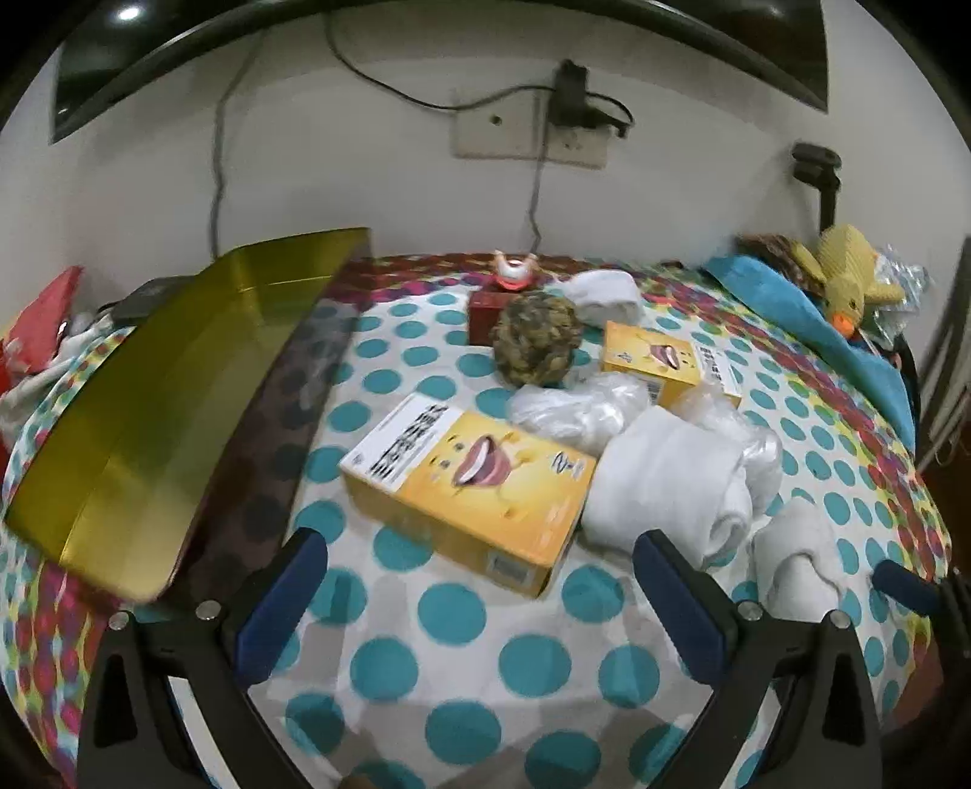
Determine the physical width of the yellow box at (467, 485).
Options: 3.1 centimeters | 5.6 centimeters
5.6 centimeters

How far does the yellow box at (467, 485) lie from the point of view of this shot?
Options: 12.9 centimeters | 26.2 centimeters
12.9 centimeters

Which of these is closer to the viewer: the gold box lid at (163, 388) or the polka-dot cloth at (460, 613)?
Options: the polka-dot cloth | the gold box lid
the polka-dot cloth

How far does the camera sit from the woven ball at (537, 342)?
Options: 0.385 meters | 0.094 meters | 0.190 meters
0.190 meters

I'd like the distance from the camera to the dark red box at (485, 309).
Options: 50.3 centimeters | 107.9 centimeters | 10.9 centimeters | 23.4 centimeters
23.4 centimeters

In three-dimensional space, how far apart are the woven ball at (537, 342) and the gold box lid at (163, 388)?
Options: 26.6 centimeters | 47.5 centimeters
26.6 centimeters

